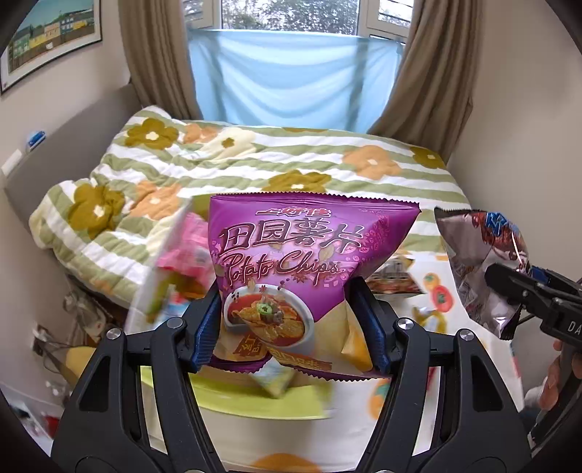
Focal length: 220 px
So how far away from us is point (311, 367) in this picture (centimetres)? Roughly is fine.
8
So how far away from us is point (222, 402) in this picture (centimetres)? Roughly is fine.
19
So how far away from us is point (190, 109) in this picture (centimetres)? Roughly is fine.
125
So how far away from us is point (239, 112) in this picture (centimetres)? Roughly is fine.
138
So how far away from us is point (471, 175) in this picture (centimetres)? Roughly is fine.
92
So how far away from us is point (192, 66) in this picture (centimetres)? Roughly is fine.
108
